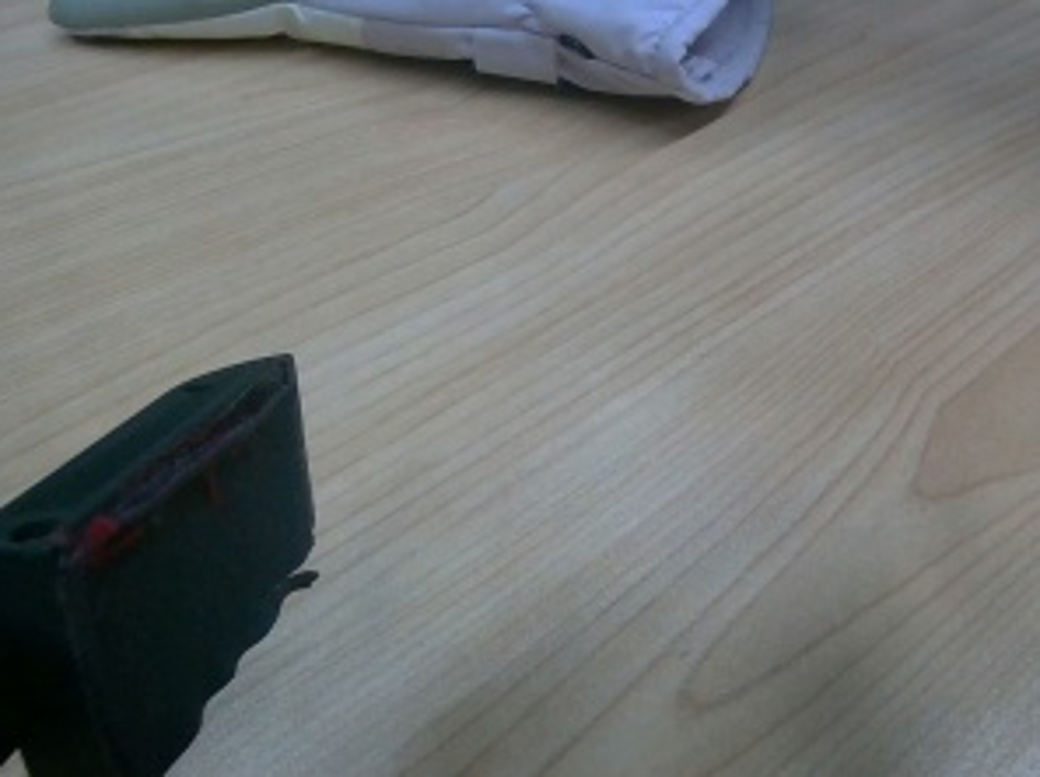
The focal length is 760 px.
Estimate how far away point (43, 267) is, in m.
0.186
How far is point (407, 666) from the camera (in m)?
0.120
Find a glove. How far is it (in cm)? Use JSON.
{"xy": [632, 19], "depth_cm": 21.1}
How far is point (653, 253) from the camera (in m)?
0.190
